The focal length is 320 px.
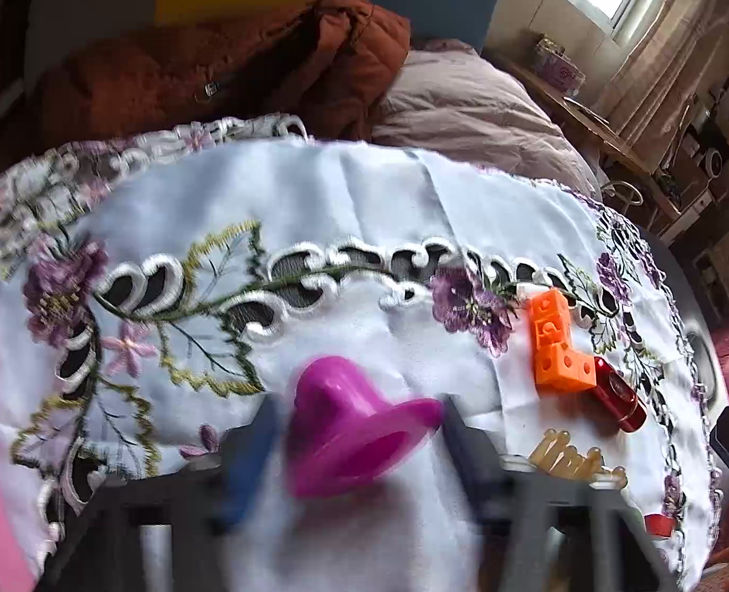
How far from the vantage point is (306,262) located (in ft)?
0.53

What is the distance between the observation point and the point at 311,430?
0.10 metres

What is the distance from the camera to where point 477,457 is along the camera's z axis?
0.08m

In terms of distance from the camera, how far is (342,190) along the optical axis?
0.20 metres

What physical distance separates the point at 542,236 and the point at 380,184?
0.15 metres

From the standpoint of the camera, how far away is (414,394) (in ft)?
0.47

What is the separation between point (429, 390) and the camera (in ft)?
0.48

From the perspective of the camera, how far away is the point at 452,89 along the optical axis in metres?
0.39

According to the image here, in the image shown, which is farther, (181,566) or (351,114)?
(351,114)

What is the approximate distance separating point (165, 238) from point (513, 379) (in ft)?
0.67

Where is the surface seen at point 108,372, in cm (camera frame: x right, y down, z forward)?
(-10.9, 3.1, 10.4)

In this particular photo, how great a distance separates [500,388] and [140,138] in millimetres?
289

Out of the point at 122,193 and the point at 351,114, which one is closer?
the point at 122,193

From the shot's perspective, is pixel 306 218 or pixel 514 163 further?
pixel 514 163

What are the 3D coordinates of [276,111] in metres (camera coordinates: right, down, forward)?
(-0.108, -0.230, 0.346)

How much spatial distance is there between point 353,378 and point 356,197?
0.13m

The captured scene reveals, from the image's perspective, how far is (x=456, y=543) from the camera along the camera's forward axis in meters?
0.11

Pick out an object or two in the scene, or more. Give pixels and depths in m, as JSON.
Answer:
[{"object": "embroidered cloth", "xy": [365, 209], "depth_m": 0.196}]
